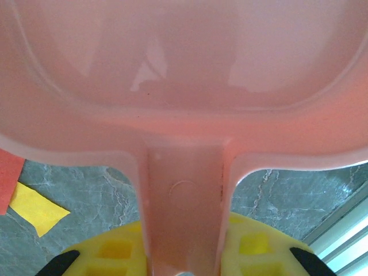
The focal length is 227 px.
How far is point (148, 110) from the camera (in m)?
0.08
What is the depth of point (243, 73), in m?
0.08
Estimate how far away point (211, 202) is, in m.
0.06
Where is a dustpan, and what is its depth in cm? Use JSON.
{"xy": [184, 69], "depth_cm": 8.1}
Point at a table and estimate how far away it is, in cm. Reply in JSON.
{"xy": [98, 189], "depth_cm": 15.3}
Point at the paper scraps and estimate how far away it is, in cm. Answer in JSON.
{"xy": [34, 208], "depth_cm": 16.2}
